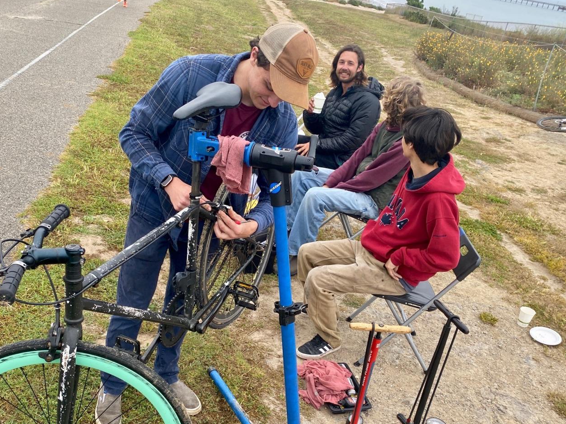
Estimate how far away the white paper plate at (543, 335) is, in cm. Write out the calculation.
Edges: (529, 331), (561, 341)
Physical span ≈ 30.2 cm
Apparent span = sqrt((561 - 529)^2 + (341 - 331)^2) = 34 px
Focal length ≈ 480 px
Distance from the camera = focal length * physical span / apparent span = 480 * 30.2 / 34 = 426.4 cm
